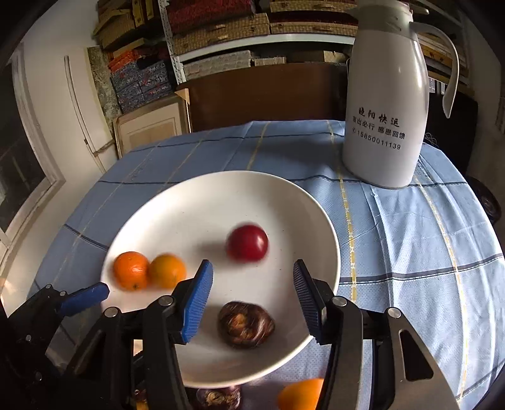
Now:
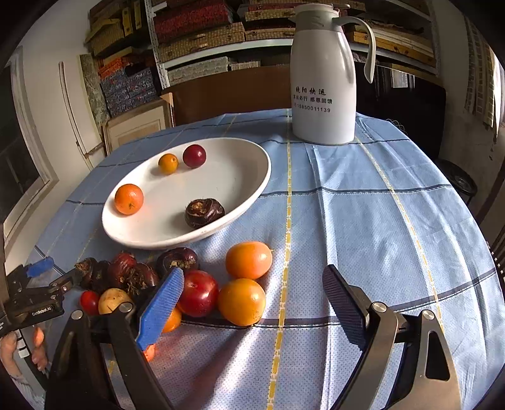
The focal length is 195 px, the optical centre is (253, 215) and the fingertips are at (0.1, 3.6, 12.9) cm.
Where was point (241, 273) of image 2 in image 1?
out of view
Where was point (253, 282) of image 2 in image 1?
out of view
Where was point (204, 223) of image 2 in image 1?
[249, 347]
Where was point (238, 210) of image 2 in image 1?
[296, 349]
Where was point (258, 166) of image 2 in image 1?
[317, 236]
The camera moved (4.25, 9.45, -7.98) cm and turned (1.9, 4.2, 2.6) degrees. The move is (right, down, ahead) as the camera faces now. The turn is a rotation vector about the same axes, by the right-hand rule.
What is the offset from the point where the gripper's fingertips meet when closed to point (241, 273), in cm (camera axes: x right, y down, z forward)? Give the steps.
Match in image 1: out of view, so can't triangulate
Depth ≈ 15.0 cm
Right of the camera ≈ -1.0 cm
Down from the camera ≈ 4.7 cm
From the fingertips = (right, down, depth) - fingertips = (-1.0, 4.7, 15.0) - (0.1, 3.6, 12.9) = (-1.1, 1.1, 2.1) cm
Between the fingers? no
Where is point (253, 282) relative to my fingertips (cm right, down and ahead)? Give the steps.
Match in image 1: out of view, so can't triangulate
Depth ≈ 13.9 cm
Right of the camera ≈ 0.0 cm
Down from the camera ≈ 5.0 cm
From the fingertips = (right, down, depth) - fingertips = (0.0, 5.0, 13.9) - (0.1, 3.6, 12.9) = (-0.1, 1.4, 1.0) cm
Between the fingers? maybe
